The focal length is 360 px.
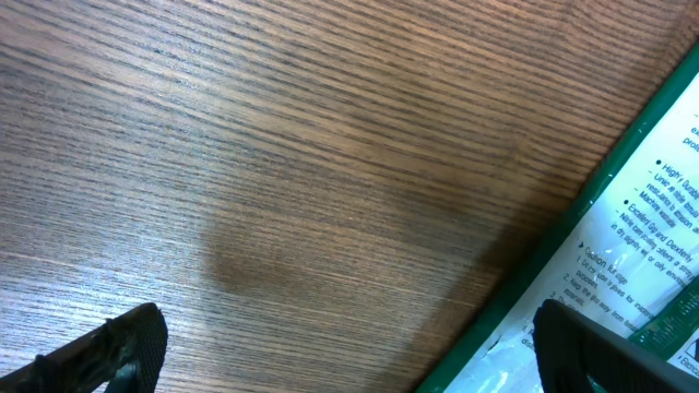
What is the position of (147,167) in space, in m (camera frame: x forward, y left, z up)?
(0.108, 0.062, 0.009)

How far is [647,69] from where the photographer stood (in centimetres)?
11.5

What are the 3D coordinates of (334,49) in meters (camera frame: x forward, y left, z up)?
(0.105, 0.005, 0.044)

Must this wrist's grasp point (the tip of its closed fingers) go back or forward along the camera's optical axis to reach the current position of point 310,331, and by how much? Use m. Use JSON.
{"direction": "forward", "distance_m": 0.031}

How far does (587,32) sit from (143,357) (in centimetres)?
15.5

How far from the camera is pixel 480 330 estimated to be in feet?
0.426

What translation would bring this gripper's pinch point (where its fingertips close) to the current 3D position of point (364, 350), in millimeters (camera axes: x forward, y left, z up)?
(35, -6, -23)

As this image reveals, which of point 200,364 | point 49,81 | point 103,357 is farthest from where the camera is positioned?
point 200,364

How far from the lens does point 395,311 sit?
0.127m

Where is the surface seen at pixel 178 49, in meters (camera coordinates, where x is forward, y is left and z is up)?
(0.101, 0.050, 0.043)

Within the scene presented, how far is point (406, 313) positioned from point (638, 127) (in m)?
0.101

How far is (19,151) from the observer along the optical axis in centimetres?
10.4

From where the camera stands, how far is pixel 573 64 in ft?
0.369

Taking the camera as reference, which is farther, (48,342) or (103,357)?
(48,342)

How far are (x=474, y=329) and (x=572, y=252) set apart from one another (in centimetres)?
4.4

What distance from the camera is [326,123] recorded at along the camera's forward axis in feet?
0.361

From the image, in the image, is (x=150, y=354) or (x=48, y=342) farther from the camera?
(x=48, y=342)

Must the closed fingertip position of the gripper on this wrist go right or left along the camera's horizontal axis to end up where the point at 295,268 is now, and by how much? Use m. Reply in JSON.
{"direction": "left", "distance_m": 0.018}

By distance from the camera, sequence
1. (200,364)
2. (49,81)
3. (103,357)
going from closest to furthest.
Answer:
1. (103,357)
2. (49,81)
3. (200,364)

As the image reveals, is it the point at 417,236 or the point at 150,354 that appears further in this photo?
the point at 417,236

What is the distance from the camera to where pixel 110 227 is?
0.366 ft

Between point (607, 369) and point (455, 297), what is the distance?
6.9 centimetres

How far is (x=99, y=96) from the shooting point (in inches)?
4.03

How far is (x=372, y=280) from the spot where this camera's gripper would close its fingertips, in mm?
30

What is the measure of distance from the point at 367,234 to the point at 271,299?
0.040 meters

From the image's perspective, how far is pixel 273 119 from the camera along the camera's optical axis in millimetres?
108

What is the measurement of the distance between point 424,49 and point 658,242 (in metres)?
0.105
